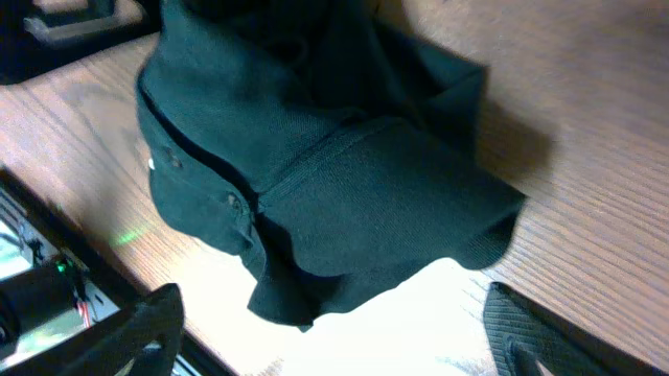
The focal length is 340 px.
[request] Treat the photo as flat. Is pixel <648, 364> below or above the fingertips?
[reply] Below.
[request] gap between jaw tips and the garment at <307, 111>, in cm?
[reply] 8.1 centimetres.
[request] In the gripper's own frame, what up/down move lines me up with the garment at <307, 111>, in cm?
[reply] 4.1 centimetres up.
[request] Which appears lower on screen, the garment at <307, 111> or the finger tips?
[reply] The finger tips.
